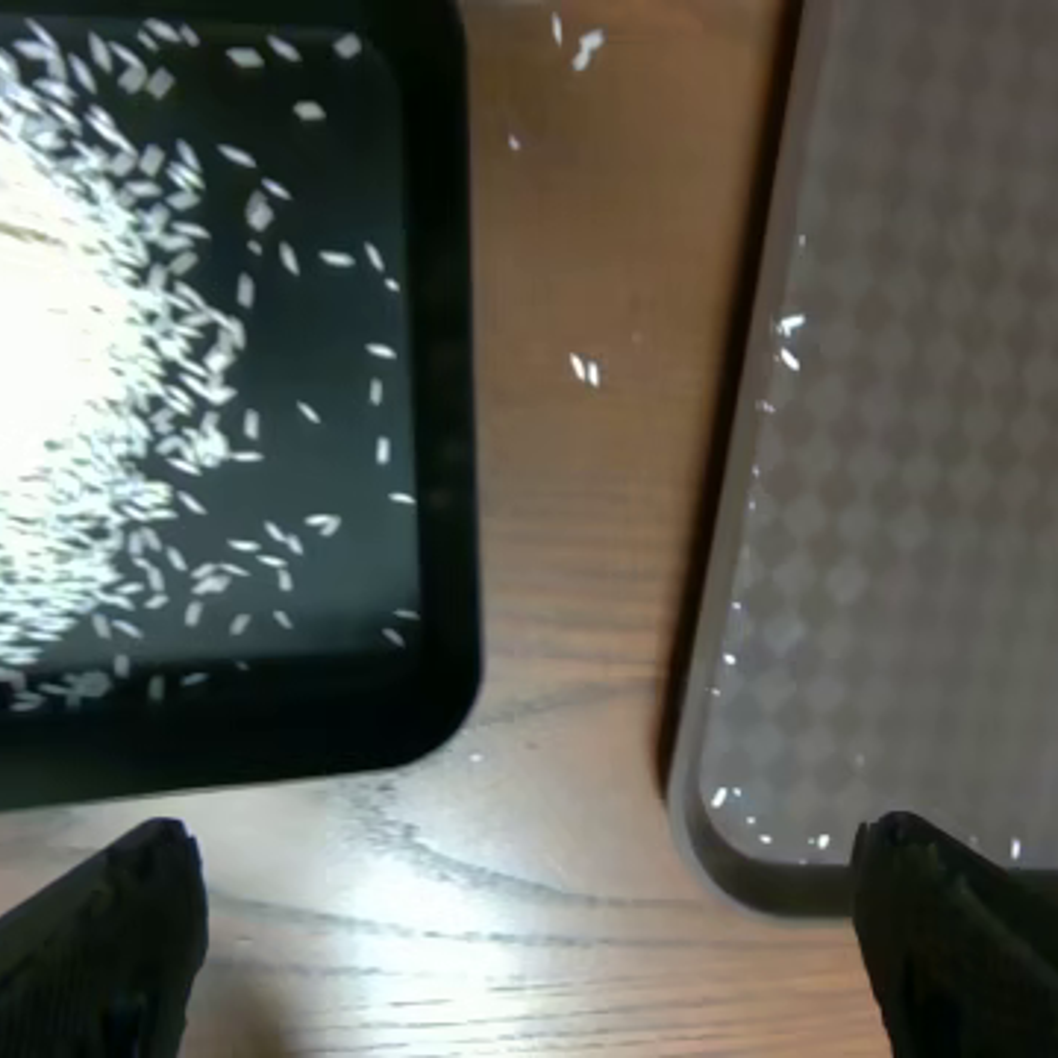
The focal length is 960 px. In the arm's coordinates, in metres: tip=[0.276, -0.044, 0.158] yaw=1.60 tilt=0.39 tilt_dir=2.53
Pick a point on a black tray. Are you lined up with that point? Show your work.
Black tray: pixel (327, 700)
Where the gripper would land: (368, 566)
Gap right in the picture ≈ -0.011 m
Gap up in the picture ≈ -0.037 m
Picture right, in the arm's axes = (cos(yaw), sin(yaw)) = (cos(1.60), sin(1.60)) = (-0.029, 1.000)
Picture up, in the arm's axes = (-sin(yaw), cos(yaw)) = (-1.000, -0.029)
Move = gap right * picture right + gap up * picture up = -0.011 * (-0.029, 1.000) + (-0.037) * (-1.000, -0.029) = (0.037, -0.010) m
New position = tip + move = (0.276, -0.044) + (0.037, -0.010) = (0.313, -0.054) m
Distance to move = sqrt(0.037^2 + (-0.010)^2) = 0.038 m
Lined up (within 0.02 m)? 0.038 >= 0.02, so no
